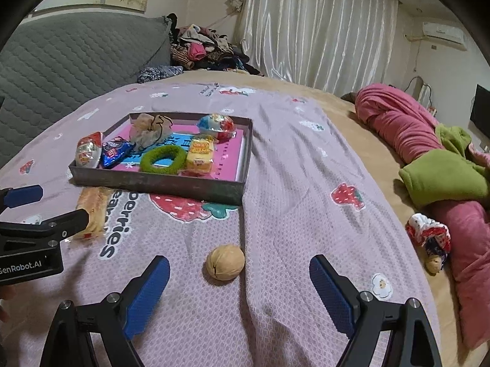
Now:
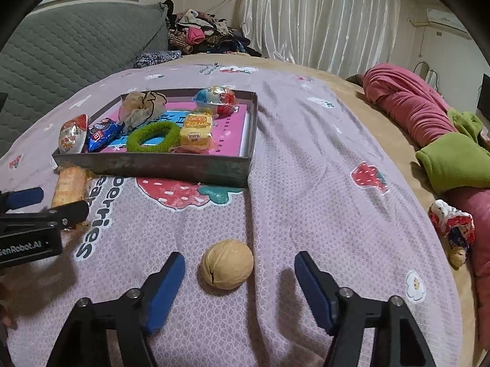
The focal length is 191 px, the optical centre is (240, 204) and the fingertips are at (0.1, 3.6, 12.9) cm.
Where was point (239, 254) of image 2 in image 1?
[234, 254]
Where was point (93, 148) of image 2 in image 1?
[108, 164]
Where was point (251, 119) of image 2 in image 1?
[247, 144]
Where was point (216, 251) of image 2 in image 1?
[218, 251]
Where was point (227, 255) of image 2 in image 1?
[226, 254]
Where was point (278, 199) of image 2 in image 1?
[265, 215]
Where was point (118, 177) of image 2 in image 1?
[133, 192]
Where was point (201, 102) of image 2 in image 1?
[203, 128]
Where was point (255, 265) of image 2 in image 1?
[246, 263]
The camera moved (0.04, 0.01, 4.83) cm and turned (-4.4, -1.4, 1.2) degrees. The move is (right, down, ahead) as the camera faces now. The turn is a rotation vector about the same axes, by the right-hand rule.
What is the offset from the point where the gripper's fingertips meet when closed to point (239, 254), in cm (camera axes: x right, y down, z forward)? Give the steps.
Same point in image 1: (234, 254)
Lens distortion: small
Without the rotation = (234, 254) rotated by (4.4, 1.4, -1.2) degrees = (240, 239)
Parallax in y = 239 - 254 = -15 px
Pixels from centre = 239 - 204 = 35 px
Depth = (focal length * move down - pixels from centre * move ahead) / parallax = (191 * 0.01 - 35 * 4.83) / (-15) = (1.91 - 169.05) / (-15) = -167.14 / (-15) = 11.1 cm
Right of the camera = (x - centre x) * depth / focal length = (239 - 240) * 11.1 / 191 = -0.1 cm
Down from the camera = (y - centre y) * depth / focal length = (254 - 204) * 11.1 / 191 = 2.9 cm
From the fingertips = (right, down, depth) - fingertips = (-0.1, 2.9, 11.1) - (0.1, 3.6, 12.9) = (-0.2, -0.7, -1.8) cm
Between the fingers? maybe
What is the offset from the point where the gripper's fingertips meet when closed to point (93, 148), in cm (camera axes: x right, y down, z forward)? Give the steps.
Same point in image 1: (108, 164)
Lens distortion: too large to triangulate
Depth: about 21.4 cm
Right of the camera: about -21.9 cm
Down from the camera: about -8.4 cm
From the fingertips = (right, down, depth) - fingertips = (-21.9, -8.4, 21.4) - (0.1, 3.6, 12.9) = (-22.0, -12.0, 8.5) cm
Between the fingers? no
